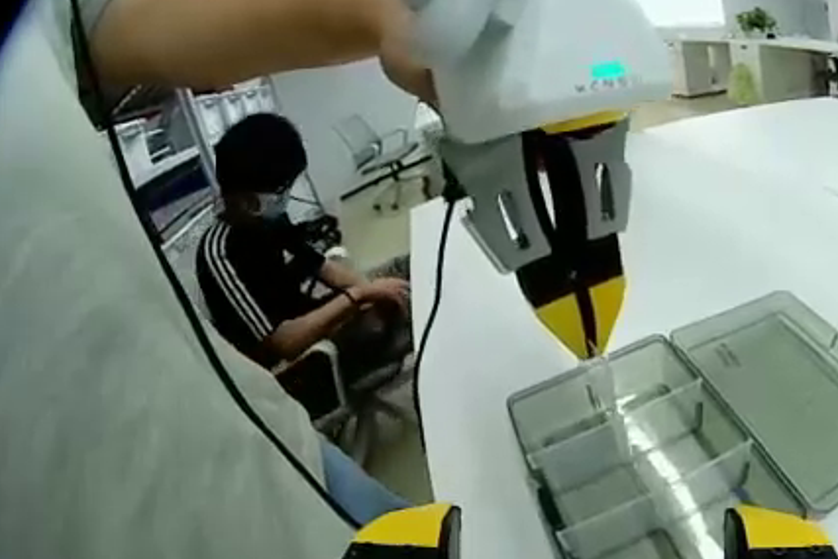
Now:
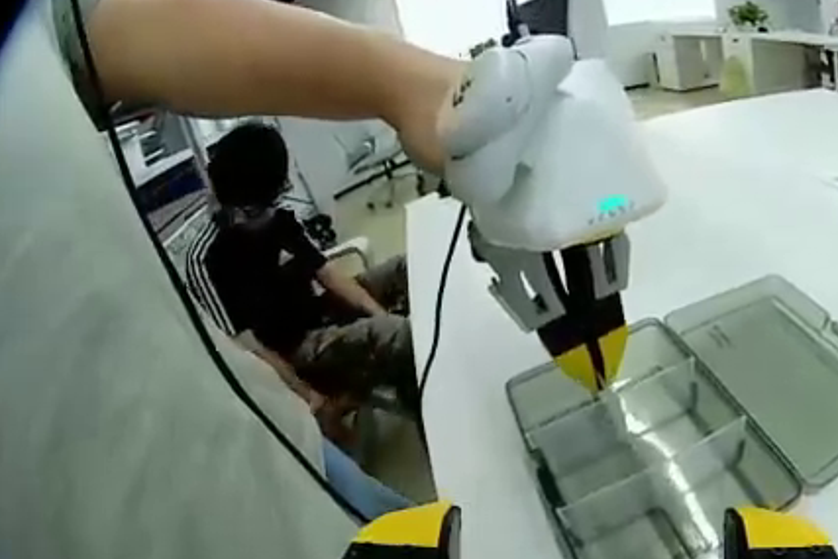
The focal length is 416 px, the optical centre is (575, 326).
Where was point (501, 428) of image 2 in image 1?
[502, 446]
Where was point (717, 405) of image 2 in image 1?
[722, 425]
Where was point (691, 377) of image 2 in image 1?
[698, 397]
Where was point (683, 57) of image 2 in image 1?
[691, 63]
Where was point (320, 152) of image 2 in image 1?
[328, 151]
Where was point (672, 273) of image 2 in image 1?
[678, 286]
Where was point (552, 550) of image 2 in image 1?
out of view
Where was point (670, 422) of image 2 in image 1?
[674, 442]
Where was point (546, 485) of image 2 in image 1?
[547, 506]
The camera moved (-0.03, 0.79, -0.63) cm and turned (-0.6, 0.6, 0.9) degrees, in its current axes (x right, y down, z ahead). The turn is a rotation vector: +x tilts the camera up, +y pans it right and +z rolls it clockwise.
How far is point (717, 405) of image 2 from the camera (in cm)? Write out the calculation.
Match in image 1: (722, 425)
Lens distortion: too large to triangulate
Depth ≈ 24.5 cm
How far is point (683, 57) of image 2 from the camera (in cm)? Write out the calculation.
Match in image 1: (691, 63)
Lens distortion: too large to triangulate
Depth ≈ 371.3 cm
